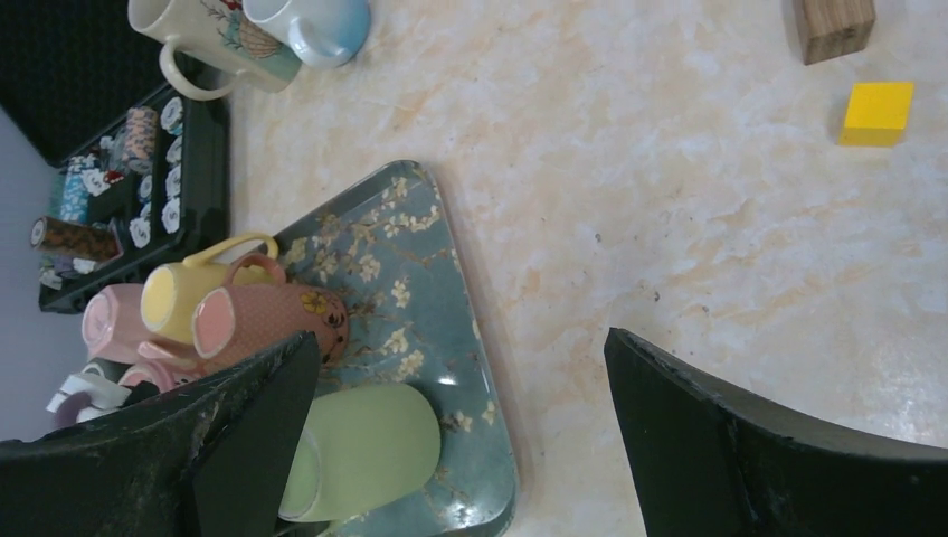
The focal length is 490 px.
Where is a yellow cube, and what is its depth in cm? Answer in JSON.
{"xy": [880, 100], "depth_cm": 24.8}
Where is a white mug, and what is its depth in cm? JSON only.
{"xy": [321, 27], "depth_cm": 44.8}
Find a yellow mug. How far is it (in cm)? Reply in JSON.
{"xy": [179, 284], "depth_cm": 39.4}
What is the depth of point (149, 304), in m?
0.41
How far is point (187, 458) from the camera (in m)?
0.08
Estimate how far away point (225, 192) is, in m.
0.56
